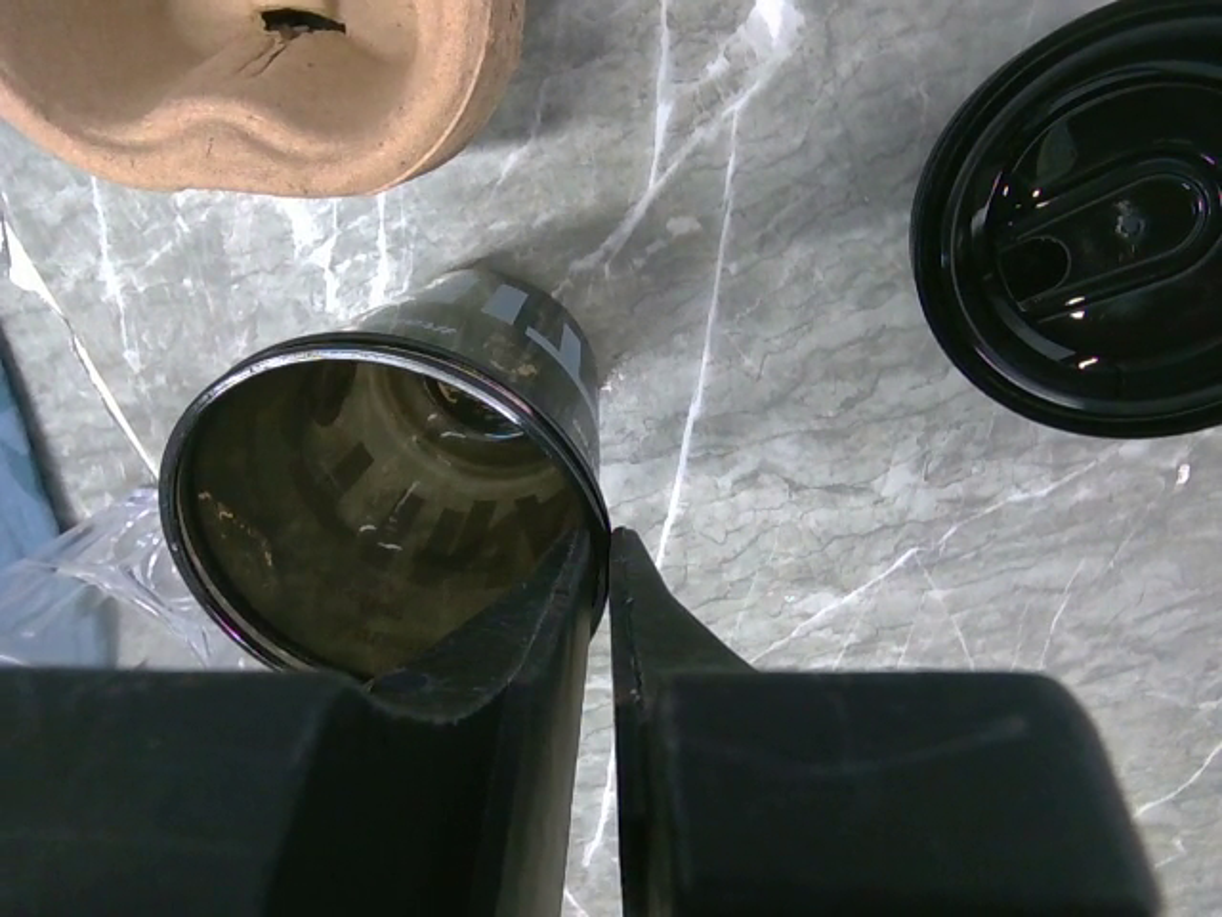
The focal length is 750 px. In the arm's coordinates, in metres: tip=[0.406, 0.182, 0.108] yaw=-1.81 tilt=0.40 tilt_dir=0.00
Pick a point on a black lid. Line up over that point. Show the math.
Black lid: pixel (1066, 214)
Spot straight below the gripper: (598, 546)
Gap right in the image: about 0.101 m
Gap up in the image: about 0.054 m
Image right, in the arm's axes = (cos(yaw), sin(yaw)) = (cos(-1.81), sin(-1.81)) = (-0.237, -0.972)
Image up, in the arm's axes = (-sin(yaw), cos(yaw)) = (0.972, -0.237)
Move = gap right * image right + gap up * image up = 0.101 * (-0.237, -0.972) + 0.054 * (0.972, -0.237) = (0.029, -0.111) m
New position = tip + move = (0.406, 0.182) + (0.029, -0.111) = (0.435, 0.071) m
Distance to move = sqrt(0.029^2 + (-0.111)^2) = 0.115 m
Lined up before the move (within 0.02 m)? 0.115 >= 0.02, so no
